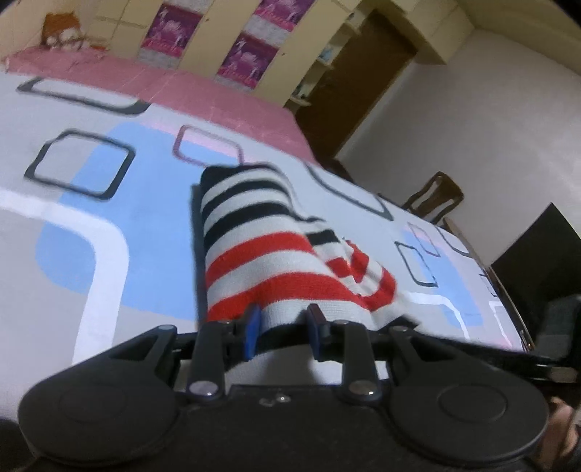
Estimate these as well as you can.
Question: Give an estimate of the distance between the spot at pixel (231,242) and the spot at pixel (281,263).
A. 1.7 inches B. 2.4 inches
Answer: A.

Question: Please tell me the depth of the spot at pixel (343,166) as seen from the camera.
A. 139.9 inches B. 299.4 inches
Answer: A.

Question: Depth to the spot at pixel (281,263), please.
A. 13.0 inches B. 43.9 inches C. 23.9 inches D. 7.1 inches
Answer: D.

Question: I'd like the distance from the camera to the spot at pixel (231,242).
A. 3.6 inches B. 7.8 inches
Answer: B.

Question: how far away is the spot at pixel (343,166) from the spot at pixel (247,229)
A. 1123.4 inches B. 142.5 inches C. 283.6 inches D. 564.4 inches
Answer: B.

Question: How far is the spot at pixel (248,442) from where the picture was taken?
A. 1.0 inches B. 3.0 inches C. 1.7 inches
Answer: C.

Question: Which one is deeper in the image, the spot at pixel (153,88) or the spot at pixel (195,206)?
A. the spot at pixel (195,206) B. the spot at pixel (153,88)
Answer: B.

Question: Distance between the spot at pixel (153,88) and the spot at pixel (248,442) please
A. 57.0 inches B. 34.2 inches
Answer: A.

